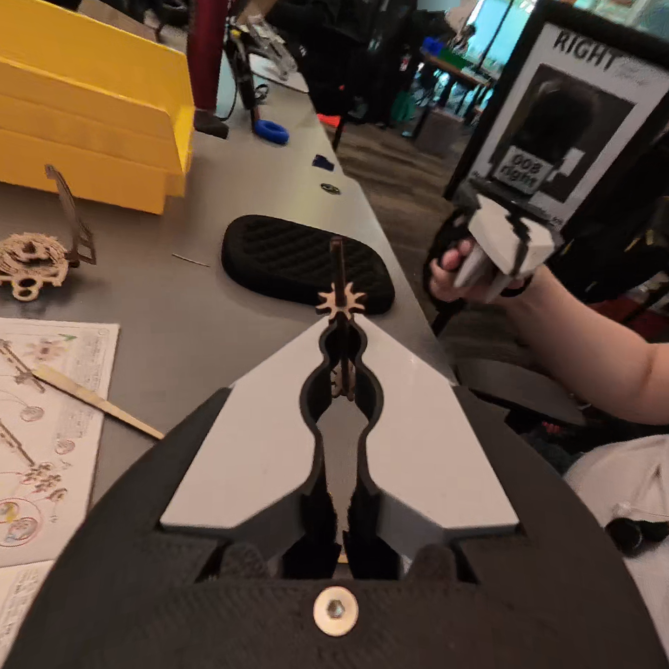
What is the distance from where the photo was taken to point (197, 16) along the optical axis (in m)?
0.665

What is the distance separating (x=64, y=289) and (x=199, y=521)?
289mm

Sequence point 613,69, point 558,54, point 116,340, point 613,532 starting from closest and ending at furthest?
point 116,340
point 613,532
point 613,69
point 558,54

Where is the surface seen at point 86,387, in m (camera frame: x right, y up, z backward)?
(-0.152, -0.033, -0.235)

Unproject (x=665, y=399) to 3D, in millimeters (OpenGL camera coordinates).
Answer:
(374, -74, -407)

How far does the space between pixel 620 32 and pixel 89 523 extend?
75.9cm

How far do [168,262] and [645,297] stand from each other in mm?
2221

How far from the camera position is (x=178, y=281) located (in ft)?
1.087

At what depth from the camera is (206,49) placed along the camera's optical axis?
2.274 feet

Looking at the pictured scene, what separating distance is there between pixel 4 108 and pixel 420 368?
15.21 inches

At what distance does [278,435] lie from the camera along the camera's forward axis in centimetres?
8.2

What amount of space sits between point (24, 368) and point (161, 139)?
0.218 metres

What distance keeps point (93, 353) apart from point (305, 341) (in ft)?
0.669

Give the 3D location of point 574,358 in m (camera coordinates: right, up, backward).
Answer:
(0.283, -0.029, -0.431)

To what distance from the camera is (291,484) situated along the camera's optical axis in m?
0.070

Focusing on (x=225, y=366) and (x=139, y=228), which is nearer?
(x=225, y=366)

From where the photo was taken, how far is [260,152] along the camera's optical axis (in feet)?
2.018

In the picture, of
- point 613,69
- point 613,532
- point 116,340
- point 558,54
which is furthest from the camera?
point 558,54

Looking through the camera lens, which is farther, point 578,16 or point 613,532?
point 578,16

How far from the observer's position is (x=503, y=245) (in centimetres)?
23.2

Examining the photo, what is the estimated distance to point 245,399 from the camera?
0.093m

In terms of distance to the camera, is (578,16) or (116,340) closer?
(116,340)

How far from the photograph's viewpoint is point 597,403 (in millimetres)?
452
